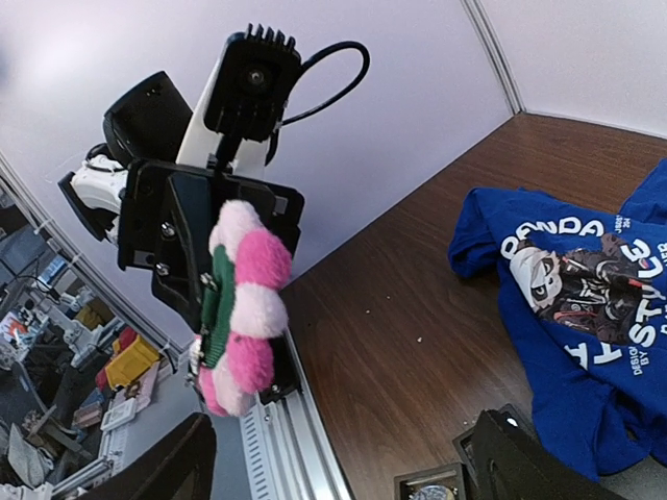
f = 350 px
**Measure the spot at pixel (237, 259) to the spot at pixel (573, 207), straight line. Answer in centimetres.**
43.9 cm

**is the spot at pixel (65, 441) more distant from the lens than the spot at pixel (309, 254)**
yes

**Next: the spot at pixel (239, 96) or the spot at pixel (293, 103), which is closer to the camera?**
the spot at pixel (239, 96)

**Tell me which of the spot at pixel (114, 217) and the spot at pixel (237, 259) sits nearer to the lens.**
the spot at pixel (237, 259)

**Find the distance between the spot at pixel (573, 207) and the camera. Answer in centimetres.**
38.2 cm

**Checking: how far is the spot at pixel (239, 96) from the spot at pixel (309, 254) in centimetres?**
58.0 cm

